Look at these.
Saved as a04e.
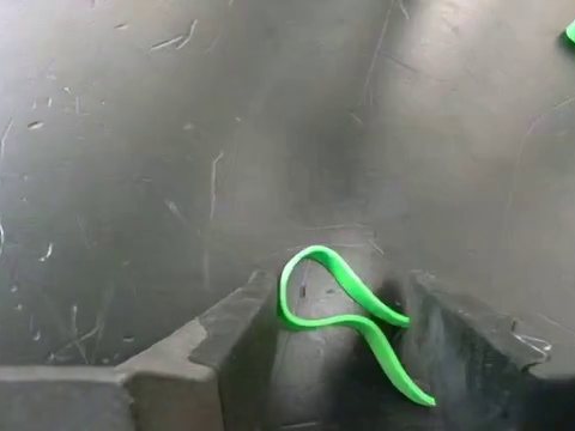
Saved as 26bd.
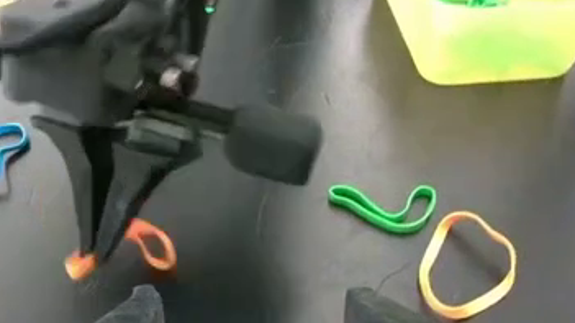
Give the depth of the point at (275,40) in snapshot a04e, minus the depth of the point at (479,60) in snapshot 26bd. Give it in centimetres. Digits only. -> -27.6
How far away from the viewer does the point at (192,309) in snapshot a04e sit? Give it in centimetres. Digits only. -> 10.2
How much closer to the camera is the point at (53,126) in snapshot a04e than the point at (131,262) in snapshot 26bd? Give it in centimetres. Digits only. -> 19.0
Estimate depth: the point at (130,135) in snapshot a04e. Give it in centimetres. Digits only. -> 11.3
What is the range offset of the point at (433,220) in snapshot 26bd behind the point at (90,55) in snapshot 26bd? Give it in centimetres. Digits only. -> 13.9
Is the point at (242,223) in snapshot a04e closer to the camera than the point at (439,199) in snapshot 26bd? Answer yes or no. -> Yes
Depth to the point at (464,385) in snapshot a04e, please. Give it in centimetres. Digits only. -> 7.1
